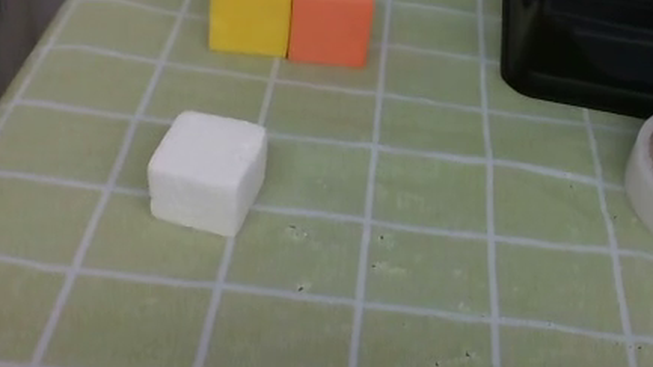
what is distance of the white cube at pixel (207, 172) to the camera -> 31.9 cm.
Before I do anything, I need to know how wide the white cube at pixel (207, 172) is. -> 4.3 cm.
